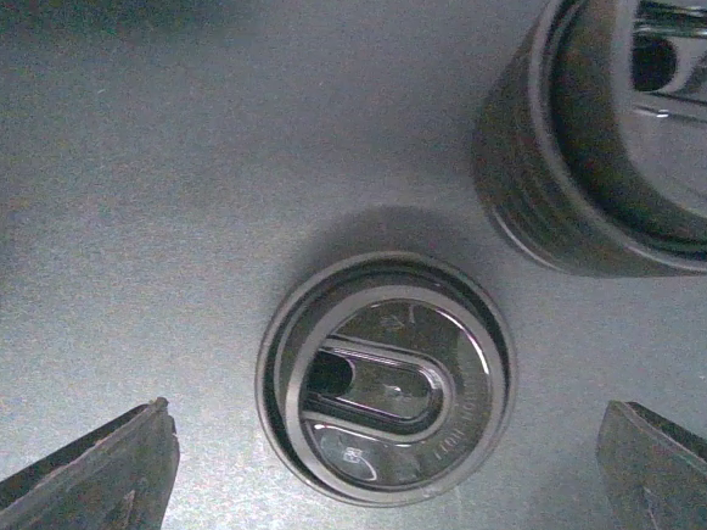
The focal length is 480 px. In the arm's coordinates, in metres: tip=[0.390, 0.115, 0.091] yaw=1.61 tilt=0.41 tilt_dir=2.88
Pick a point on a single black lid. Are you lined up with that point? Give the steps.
Single black lid: pixel (386, 377)
Spot straight below the gripper: (365, 357)
Error right in the picture ≈ 0.007 m
Error up in the picture ≈ -0.007 m
Picture right, in the arm's axes = (cos(yaw), sin(yaw)) = (cos(1.61), sin(1.61)) = (-0.039, 0.999)
Picture up, in the arm's axes = (-sin(yaw), cos(yaw)) = (-0.999, -0.039)
Move = error right × picture right + error up × picture up = 0.007 × (-0.039, 0.999) + (-0.007) × (-0.999, -0.039) = (0.007, 0.007) m
New position = tip + move = (0.390, 0.115) + (0.007, 0.007) = (0.397, 0.122) m
Distance to move = √(0.007² + 0.007²) = 0.010 m
Lined up (within 0.02 m)? 0.010 < 0.02, so yes
